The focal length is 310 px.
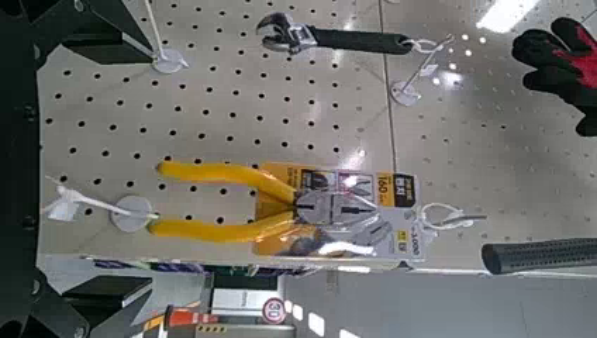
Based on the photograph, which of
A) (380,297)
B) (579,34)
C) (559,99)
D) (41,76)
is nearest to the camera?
(41,76)

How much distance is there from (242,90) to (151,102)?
0.10m

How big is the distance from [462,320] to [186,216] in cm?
116.7

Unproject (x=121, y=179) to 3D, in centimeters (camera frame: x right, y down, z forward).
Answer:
(-16.8, 0.8, 28.6)

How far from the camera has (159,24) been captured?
358mm

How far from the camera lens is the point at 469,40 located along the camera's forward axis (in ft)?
1.45

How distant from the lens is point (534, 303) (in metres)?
1.16

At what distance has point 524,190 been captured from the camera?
14.31 inches

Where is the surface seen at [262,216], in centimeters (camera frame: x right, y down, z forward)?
(-2.7, 3.2, 21.9)

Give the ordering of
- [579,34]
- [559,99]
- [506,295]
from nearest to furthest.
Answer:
[579,34] → [559,99] → [506,295]

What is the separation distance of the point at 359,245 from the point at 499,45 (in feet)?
1.35

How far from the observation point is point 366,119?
1.186 ft

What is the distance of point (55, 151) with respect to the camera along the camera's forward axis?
285 millimetres

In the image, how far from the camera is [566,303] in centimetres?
118.0

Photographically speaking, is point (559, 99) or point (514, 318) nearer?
point (559, 99)

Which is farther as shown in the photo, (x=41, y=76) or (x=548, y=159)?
(x=548, y=159)

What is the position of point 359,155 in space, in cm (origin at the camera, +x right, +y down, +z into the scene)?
(6.7, -1.7, 34.2)

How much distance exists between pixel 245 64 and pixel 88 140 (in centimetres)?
18.3

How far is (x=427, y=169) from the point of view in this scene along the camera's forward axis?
351 millimetres

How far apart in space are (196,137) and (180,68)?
88mm

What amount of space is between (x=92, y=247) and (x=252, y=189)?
14.8cm

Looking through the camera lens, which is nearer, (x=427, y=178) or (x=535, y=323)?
(x=427, y=178)

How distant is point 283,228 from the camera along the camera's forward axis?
0.21 metres
